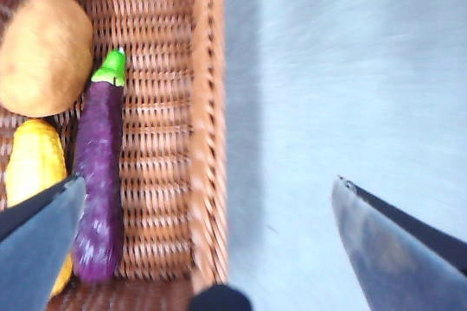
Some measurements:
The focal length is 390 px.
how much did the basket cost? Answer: Can't tell from the photo.
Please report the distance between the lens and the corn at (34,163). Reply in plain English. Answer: From where the picture was taken, the corn at (34,163) is about 10.7in away.
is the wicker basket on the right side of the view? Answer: No, it's on the left.
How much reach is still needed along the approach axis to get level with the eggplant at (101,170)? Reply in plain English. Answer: The forward offset of the eggplant at (101,170) from the gripper's fingertips along the tool axis is 4.6in.
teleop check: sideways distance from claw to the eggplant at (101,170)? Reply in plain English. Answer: Lining my fingers up with the eggplant at (101,170) takes a sideways move of 3.0in to the left.
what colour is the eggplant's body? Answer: The eggplant's body is dark purple.
